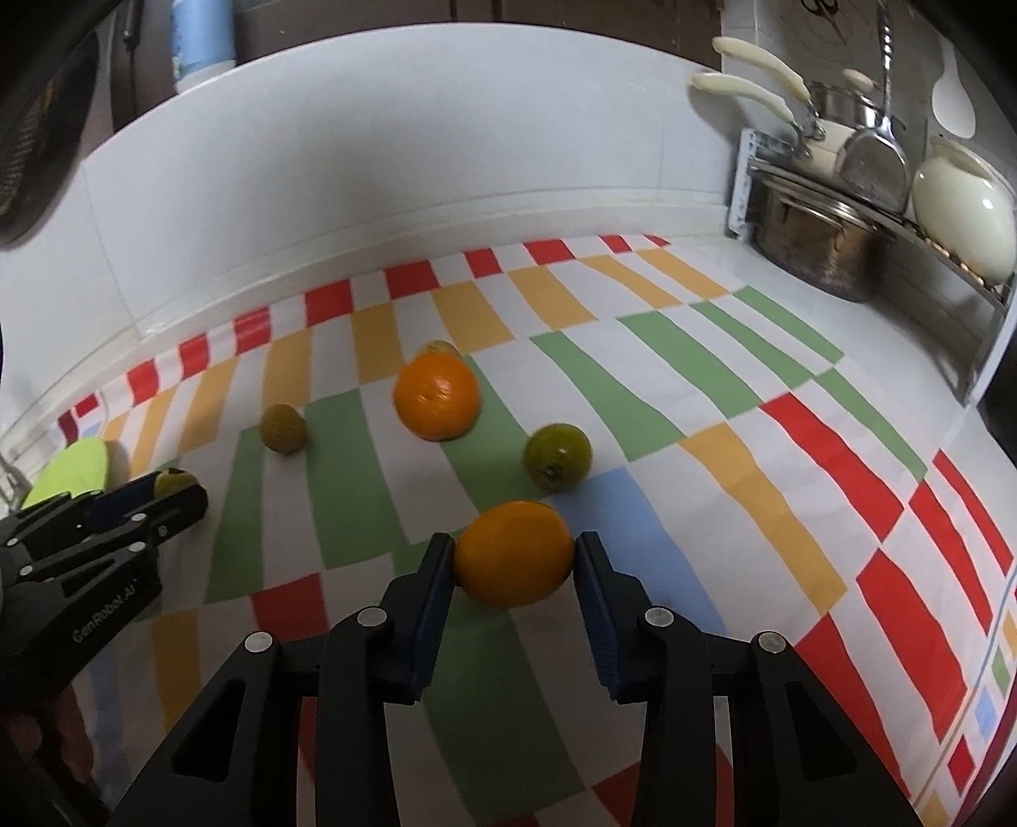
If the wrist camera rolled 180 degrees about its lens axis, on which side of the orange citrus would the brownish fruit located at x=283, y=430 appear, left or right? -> right
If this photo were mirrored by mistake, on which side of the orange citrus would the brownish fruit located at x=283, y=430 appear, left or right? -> right
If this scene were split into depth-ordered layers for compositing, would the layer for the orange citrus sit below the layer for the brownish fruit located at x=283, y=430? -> no
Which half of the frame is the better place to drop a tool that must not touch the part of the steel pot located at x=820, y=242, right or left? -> left
